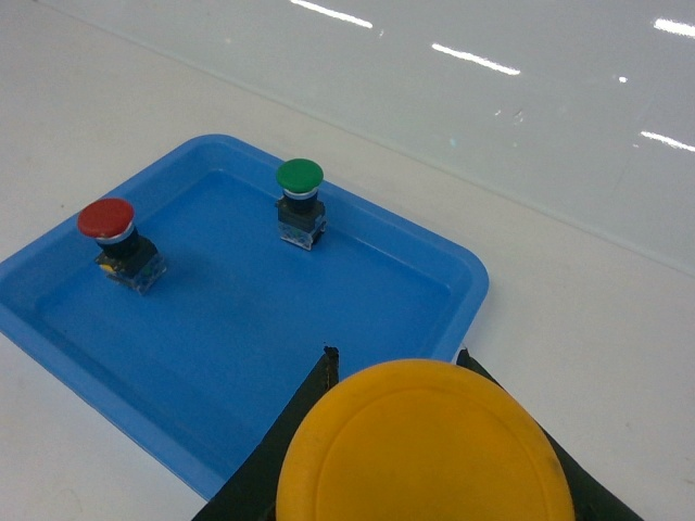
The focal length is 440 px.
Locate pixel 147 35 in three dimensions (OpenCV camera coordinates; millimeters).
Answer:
(-306, -352, 630)

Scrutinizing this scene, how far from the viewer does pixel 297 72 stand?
54.3cm

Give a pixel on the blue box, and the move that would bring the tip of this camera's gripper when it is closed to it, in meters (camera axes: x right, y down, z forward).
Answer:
[456,283], offset (0.080, -0.013, 0.273)

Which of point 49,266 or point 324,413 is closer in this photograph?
point 324,413

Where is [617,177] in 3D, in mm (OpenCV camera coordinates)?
(263, -95, 427)

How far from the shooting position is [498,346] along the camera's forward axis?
353 millimetres

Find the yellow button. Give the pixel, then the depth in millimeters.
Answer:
(425,445), 64 millimeters

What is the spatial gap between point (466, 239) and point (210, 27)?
45.5 centimetres

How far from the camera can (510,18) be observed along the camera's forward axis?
0.41 meters

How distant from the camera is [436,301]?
375mm

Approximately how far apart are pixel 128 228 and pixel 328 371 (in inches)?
11.22

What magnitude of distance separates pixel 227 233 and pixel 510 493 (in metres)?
0.38

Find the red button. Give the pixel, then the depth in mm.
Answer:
(112, 231), 306 mm

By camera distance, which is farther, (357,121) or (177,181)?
(357,121)

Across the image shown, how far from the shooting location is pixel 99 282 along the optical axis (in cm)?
36.3

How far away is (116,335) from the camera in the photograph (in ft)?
1.09

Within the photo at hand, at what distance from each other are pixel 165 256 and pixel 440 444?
37.0cm

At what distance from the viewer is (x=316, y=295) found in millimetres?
369

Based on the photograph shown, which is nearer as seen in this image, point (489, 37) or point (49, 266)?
point (49, 266)

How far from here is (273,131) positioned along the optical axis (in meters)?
0.52
